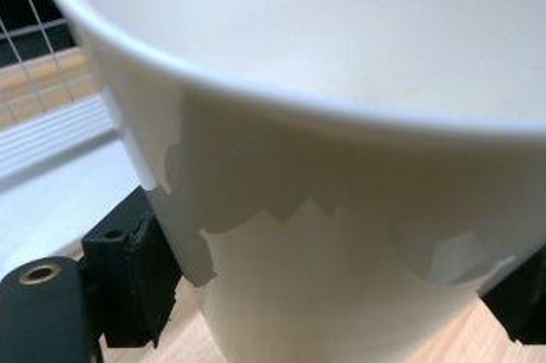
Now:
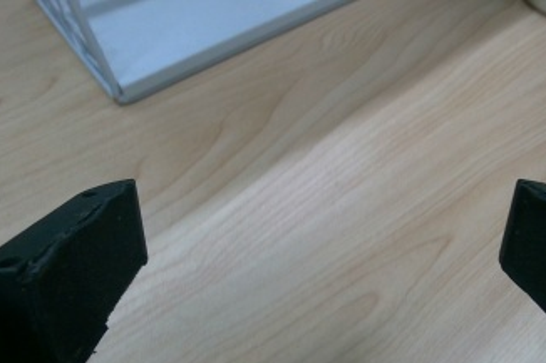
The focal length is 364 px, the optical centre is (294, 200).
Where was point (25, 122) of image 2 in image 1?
out of view
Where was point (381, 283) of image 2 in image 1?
out of view
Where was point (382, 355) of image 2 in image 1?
out of view
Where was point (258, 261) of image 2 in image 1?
out of view
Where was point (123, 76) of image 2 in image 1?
out of view
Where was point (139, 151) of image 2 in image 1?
hidden
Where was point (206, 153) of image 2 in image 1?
hidden
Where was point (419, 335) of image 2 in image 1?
out of view
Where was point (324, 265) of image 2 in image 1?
out of view
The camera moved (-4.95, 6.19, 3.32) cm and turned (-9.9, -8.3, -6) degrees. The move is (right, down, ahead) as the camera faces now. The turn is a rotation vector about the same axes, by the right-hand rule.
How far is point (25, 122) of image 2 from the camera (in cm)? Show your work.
Same point in image 1: out of view, so can't triangulate
Depth by eye: about 21.2 cm
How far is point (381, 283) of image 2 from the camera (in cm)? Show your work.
Same point in image 1: out of view, so can't triangulate
Depth by eye: about 16.4 cm
